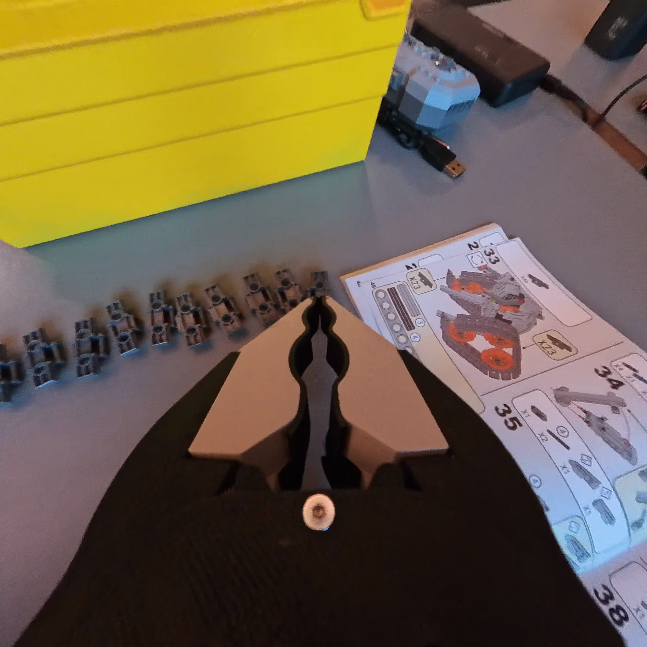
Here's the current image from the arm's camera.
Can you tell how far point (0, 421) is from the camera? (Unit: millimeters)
That's 150 mm.
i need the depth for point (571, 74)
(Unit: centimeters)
Maybe 27.2 cm.
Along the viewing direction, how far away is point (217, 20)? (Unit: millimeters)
I'd say 117 mm.
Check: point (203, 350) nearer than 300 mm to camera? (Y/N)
Y
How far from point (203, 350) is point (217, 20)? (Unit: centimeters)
I'd say 15.8 cm.
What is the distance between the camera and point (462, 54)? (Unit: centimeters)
Roughly 24.9 cm from the viewpoint.
